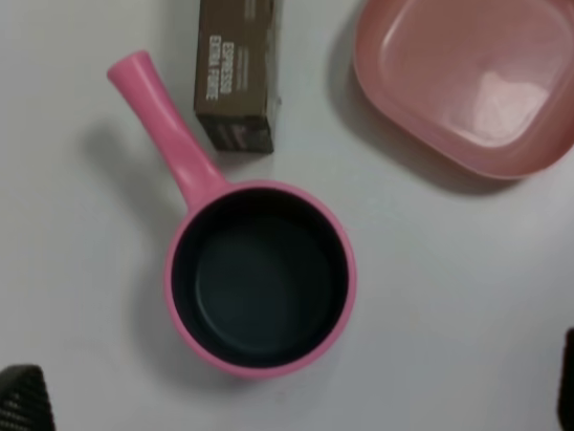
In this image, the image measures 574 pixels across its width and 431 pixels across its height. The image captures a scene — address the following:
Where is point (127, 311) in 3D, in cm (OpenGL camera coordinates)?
(-8.4, -5.1, -33.6)

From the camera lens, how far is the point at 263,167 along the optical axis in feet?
1.130

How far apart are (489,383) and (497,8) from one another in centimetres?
20.1

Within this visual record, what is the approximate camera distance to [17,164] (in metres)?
0.347

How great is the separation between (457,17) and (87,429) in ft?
0.968

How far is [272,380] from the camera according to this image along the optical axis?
0.329 metres

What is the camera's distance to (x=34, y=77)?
35.4 centimetres

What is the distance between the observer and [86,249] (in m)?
0.341

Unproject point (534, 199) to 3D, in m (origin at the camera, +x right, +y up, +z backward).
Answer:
(0.132, 0.008, -0.342)

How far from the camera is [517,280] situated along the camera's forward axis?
1.103 ft

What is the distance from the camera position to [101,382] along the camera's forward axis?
1.087ft

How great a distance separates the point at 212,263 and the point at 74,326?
80mm

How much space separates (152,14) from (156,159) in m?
0.083

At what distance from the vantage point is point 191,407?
32.9 cm

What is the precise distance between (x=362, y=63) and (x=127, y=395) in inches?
8.48

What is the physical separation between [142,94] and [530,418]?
0.247 m

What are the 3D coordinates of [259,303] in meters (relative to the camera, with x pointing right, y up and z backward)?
(-0.014, -0.045, -0.326)

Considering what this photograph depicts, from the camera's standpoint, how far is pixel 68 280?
0.338 m
